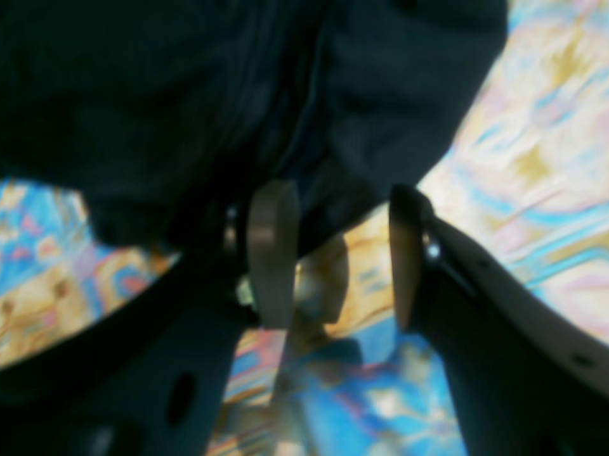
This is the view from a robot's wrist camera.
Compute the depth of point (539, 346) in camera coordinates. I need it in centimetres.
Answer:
about 5.2 centimetres
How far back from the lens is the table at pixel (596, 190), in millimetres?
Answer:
about 116 millimetres
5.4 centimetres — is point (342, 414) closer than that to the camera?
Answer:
nope
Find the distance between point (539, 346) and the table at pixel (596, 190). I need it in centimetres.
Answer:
about 9.9 centimetres
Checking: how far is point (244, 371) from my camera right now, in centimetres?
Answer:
about 14.7 centimetres
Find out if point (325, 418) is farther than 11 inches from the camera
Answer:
nope
